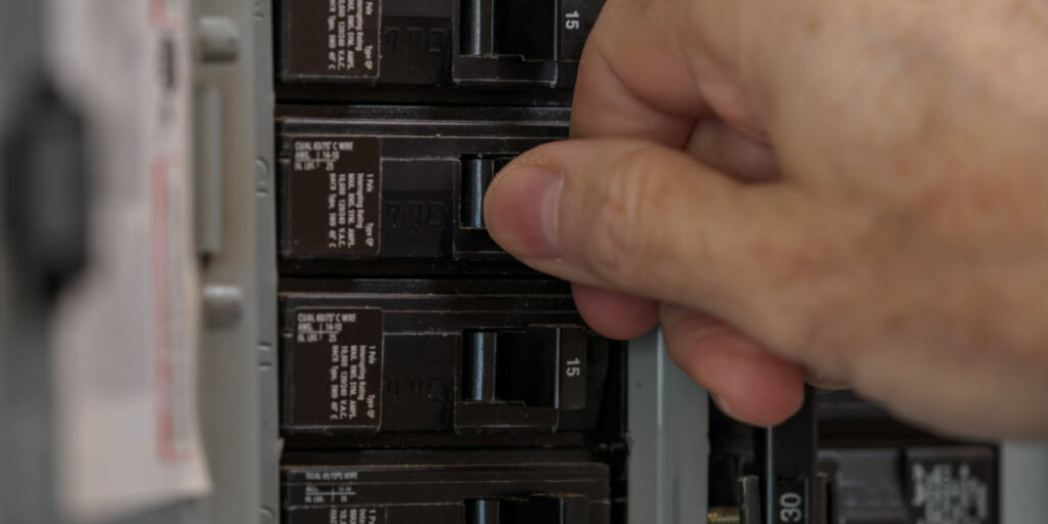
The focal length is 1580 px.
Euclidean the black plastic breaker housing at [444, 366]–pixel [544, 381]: 1.6 cm
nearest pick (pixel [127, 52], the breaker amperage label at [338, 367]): Pixel [127, 52]
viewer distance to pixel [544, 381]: 23.9 cm
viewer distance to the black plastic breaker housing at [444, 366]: 24.1 cm
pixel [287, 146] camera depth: 23.5 cm
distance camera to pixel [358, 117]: 24.0 cm
